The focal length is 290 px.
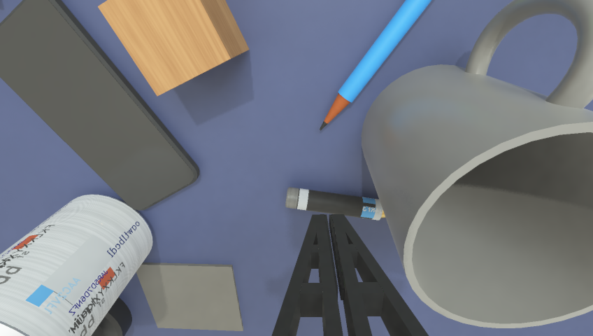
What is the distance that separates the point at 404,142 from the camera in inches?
4.82

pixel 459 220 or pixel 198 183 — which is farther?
pixel 198 183

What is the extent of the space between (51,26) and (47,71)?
2.8 cm

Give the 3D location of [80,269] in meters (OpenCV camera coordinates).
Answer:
(-0.132, 0.062, 0.177)

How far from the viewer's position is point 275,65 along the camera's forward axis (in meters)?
0.178

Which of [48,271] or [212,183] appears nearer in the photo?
[48,271]

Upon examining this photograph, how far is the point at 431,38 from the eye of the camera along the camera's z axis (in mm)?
166

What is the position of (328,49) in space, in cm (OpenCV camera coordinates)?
(1.9, -7.1, 17.2)

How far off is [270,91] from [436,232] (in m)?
0.131

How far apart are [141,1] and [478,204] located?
209 mm

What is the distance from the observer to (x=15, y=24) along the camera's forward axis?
0.168 metres

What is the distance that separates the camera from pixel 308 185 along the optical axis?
0.710 feet

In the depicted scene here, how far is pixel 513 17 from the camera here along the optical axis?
0.122m

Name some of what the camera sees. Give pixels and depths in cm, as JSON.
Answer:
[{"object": "can", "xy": [71, 268], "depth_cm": 17.4}, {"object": "marker", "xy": [377, 55], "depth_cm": 16.2}, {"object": "phone", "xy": [91, 103], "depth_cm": 18.8}, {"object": "mug", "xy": [506, 205], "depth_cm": 16.2}, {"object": "tile", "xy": [191, 295], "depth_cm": 27.8}, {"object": "block", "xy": [175, 37], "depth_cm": 13.3}]

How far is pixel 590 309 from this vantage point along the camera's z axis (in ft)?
0.362

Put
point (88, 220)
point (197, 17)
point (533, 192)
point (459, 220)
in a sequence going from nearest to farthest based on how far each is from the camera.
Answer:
point (197, 17)
point (533, 192)
point (459, 220)
point (88, 220)

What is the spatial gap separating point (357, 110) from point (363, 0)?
0.062m

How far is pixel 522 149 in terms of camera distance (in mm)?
162
